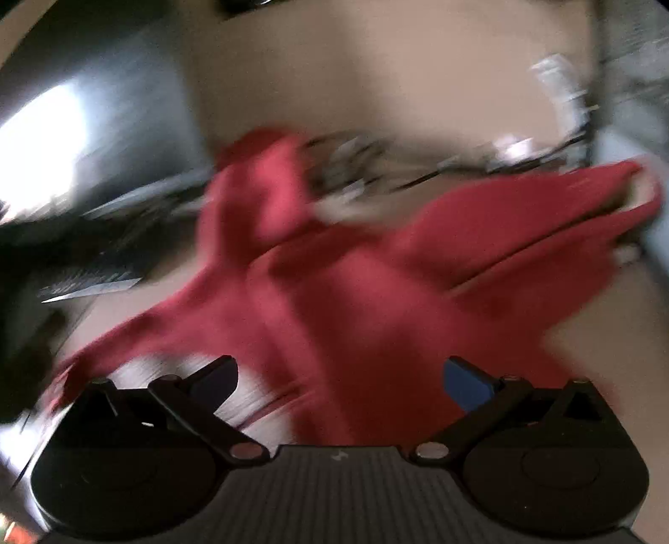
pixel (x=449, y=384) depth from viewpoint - 11.8 cm.
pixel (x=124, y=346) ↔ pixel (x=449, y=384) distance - 29.0 cm.
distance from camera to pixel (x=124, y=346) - 25.5 cm.
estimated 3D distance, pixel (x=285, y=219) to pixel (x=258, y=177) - 6.8 cm.
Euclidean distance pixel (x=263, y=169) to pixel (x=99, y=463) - 29.8 cm.
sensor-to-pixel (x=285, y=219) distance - 26.7 cm.
